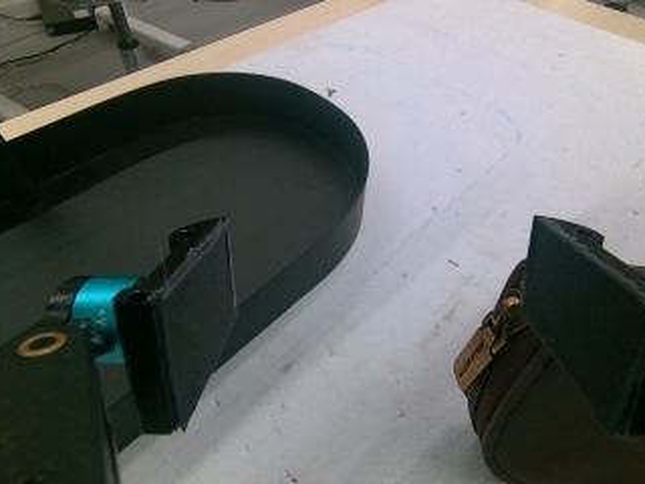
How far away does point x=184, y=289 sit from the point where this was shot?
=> It's roughly 7.9 centimetres from the lens.
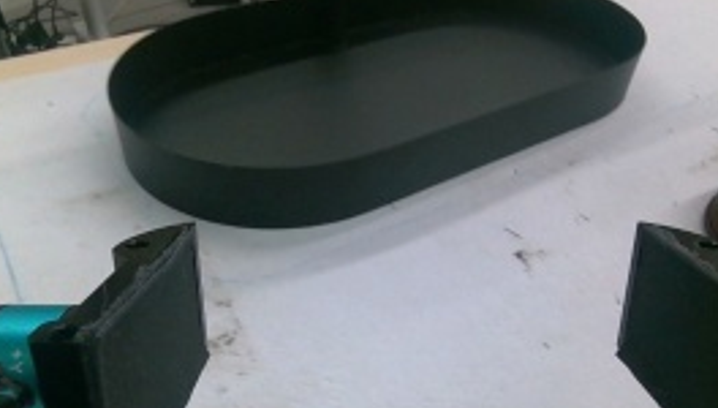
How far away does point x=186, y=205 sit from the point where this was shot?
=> It's roughly 23.9 centimetres from the lens.
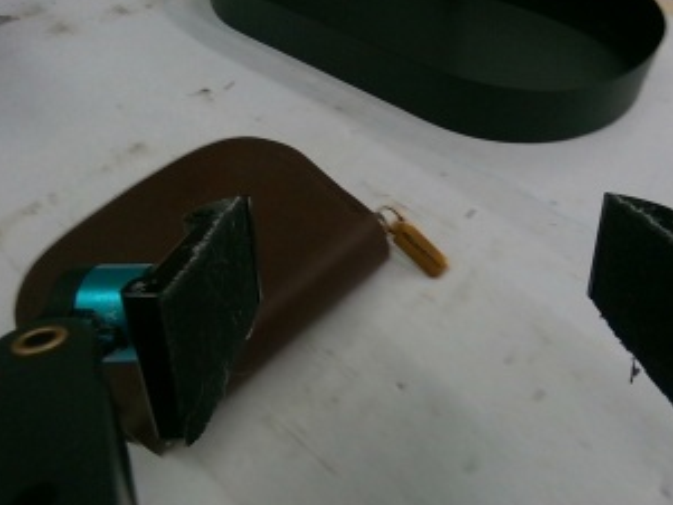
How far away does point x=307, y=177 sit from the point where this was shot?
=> It's roughly 18.1 centimetres from the lens.
